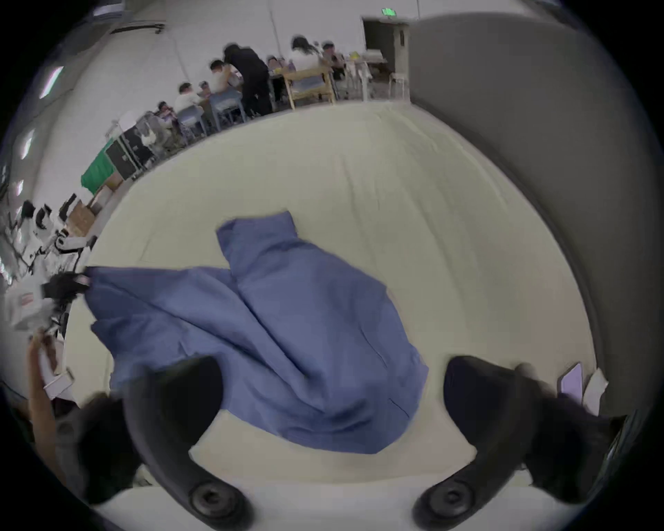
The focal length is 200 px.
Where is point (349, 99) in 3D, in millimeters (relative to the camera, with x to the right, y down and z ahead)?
(298, -2884, 2596)

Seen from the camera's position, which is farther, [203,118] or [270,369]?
[203,118]

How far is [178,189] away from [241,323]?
61.2 cm

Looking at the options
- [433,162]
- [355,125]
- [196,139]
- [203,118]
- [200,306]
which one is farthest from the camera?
[196,139]

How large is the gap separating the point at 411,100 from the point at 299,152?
2.568 ft

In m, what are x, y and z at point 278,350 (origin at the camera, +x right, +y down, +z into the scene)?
(-0.063, 0.100, 0.214)

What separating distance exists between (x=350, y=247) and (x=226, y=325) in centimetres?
21.3

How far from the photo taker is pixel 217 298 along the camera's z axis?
0.258 metres

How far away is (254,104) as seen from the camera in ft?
6.452

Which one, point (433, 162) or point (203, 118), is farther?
point (203, 118)

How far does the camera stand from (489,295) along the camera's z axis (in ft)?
0.720

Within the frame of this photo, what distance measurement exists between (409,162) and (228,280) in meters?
0.449

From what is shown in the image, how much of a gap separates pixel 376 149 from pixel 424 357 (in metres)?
0.478

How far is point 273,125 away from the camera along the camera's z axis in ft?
2.286

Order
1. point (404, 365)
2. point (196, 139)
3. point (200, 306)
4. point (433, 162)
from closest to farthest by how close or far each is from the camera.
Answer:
point (404, 365) → point (200, 306) → point (433, 162) → point (196, 139)

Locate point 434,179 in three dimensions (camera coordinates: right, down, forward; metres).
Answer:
(0.218, -0.184, 0.357)

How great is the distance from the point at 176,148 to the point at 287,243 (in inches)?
166.91

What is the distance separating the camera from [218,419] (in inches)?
7.10

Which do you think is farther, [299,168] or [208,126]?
[208,126]

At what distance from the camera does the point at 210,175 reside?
0.516 metres

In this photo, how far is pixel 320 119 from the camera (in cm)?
64.2

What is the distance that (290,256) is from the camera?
0.917ft

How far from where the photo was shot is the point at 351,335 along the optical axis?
217mm
